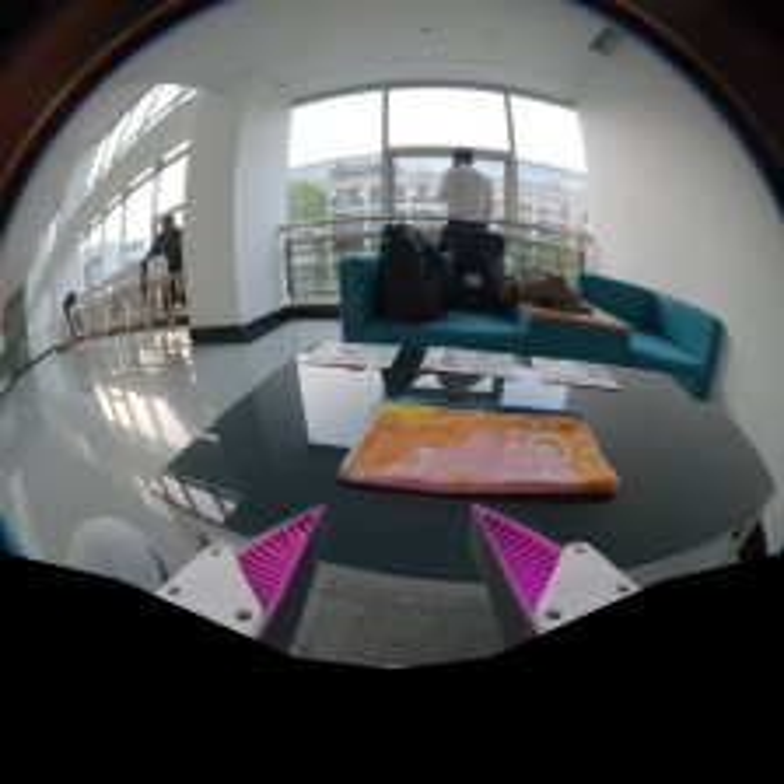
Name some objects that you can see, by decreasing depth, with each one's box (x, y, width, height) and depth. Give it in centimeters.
1. black backpack: [448, 231, 56, 81]; 133.5 cm
2. black backpack: [374, 224, 74, 98]; 106.1 cm
3. teal sofa: [340, 252, 185, 102]; 104.2 cm
4. brown bag: [500, 266, 92, 46]; 103.9 cm
5. wooden side table: [518, 301, 116, 31]; 99.5 cm
6. orange pink folded towel: [340, 402, 280, 92]; 38.5 cm

